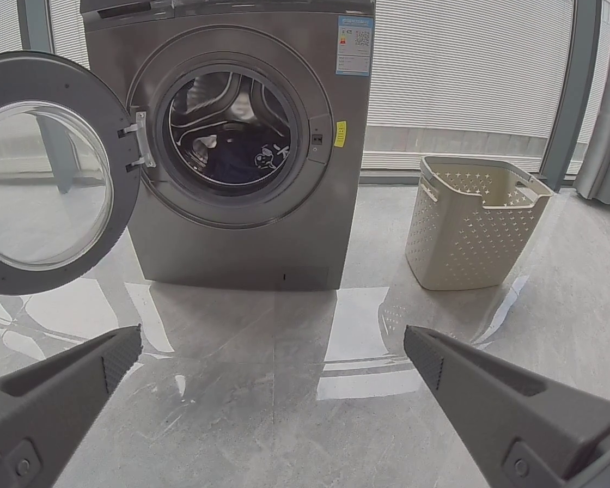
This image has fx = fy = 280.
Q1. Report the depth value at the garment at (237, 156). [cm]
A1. Looks like 62.9 cm.

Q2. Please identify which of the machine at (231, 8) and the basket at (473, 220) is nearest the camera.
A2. That's the machine.

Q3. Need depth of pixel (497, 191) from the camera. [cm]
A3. Its depth is about 91.5 cm.

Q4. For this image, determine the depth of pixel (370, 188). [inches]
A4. Somewhere near 55.3 in.

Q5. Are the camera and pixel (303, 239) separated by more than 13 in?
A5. Yes

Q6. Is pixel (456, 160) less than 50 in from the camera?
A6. Yes

